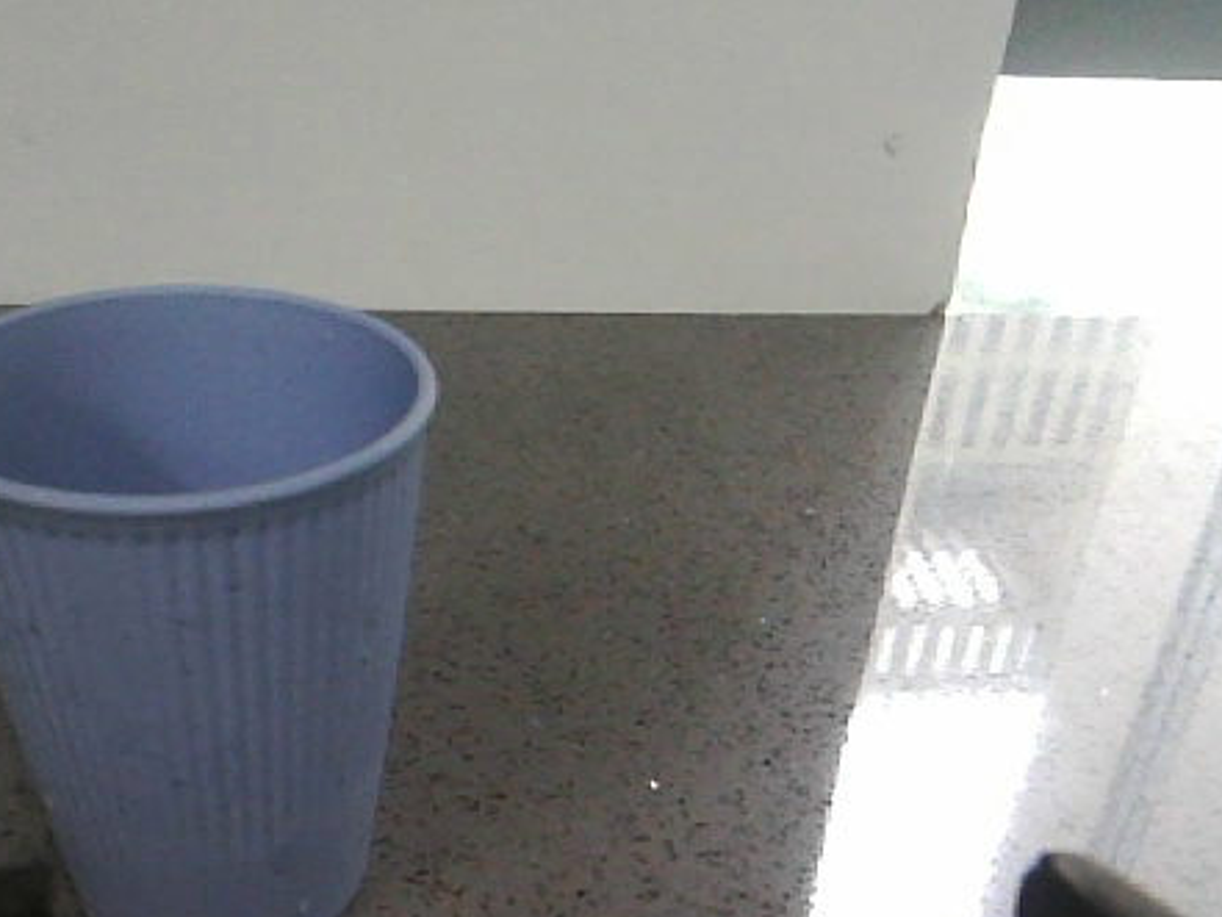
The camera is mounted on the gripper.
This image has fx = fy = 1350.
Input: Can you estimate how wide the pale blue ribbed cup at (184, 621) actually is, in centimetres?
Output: about 7.1 cm
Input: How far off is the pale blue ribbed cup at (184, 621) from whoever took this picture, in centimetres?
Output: about 20.0 cm
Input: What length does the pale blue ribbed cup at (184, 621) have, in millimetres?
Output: about 122 mm
